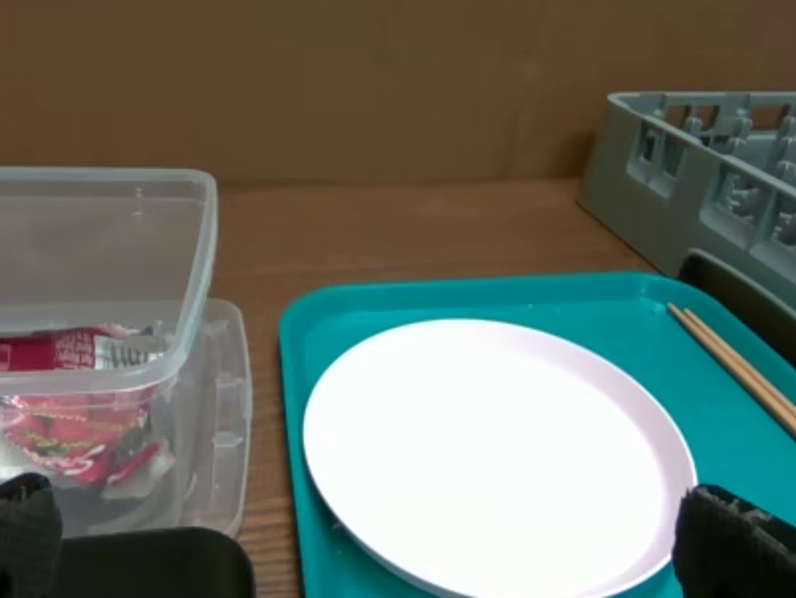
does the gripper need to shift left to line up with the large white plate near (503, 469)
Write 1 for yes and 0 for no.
0

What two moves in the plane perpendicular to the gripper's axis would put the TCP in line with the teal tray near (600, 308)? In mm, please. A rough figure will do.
161 mm right, then 145 mm down.

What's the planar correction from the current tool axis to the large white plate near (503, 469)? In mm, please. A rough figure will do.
64 mm right, then 149 mm down.

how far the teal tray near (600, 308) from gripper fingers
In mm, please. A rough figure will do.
395 mm.

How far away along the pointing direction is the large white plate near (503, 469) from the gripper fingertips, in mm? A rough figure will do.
172 mm.

